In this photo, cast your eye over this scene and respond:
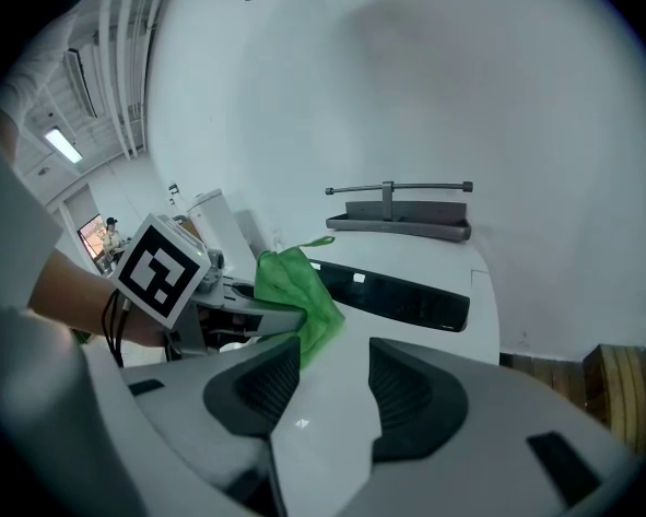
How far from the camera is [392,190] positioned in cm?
27.2

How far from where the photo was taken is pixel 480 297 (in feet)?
0.493

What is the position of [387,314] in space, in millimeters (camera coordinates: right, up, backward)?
(79, -69, -190)

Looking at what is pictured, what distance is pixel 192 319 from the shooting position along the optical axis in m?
0.113

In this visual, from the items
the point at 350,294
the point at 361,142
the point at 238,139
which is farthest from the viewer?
the point at 238,139

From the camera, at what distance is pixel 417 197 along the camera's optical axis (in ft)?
1.023

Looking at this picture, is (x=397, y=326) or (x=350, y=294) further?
(x=350, y=294)

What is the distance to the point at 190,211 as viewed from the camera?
0.690 m

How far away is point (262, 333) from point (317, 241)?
226 millimetres

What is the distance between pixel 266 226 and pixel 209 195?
280 mm

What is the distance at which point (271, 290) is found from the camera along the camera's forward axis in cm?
17.8

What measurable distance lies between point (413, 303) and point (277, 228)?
24.57 inches

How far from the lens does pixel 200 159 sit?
0.797m

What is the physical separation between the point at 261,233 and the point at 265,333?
699mm

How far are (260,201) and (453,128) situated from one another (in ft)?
2.217

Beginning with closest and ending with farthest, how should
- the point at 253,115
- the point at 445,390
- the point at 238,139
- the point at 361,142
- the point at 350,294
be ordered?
the point at 445,390 < the point at 350,294 < the point at 361,142 < the point at 253,115 < the point at 238,139

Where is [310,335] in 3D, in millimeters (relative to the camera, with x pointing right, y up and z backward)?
(-15, -93, -191)

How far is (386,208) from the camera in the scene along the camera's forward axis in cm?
28.5

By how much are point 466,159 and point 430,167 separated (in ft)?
0.237

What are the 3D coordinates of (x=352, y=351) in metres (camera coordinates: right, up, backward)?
(0.033, -0.109, -0.177)

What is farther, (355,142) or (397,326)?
(355,142)

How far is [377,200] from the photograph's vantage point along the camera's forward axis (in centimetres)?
37.2
